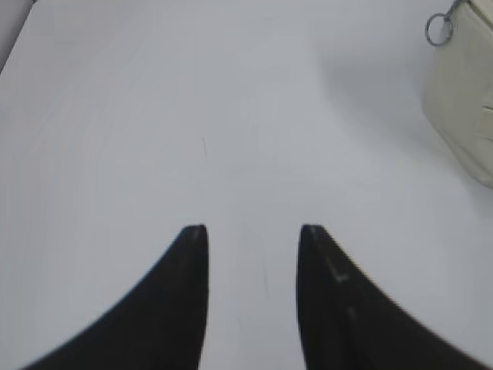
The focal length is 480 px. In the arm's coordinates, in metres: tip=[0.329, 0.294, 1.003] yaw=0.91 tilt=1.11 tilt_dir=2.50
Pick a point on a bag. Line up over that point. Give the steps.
Bag: at (487, 101)
Where the gripper would land: below the image
Error right in the image ≈ 0.184 m
Error up in the image ≈ 0.218 m
Image right, in the arm's axes = (cos(yaw), sin(yaw)) = (cos(0.91), sin(0.91)) = (0.614, 0.790)
Image up, in the arm's axes = (-sin(yaw), cos(yaw)) = (-0.790, 0.614)
Move = error right × image right + error up × image up = 0.184 × (0.614, 0.790) + 0.218 × (-0.790, 0.614) = (-0.059, 0.279) m
New position = tip + move = (0.329, 0.294) + (-0.059, 0.279) = (0.270, 0.573) m
Length of the move = √((-0.059)² + 0.279²) = 0.285 m
Already lined up (within 0.02 m)? 0.285 ≥ 0.02, so no
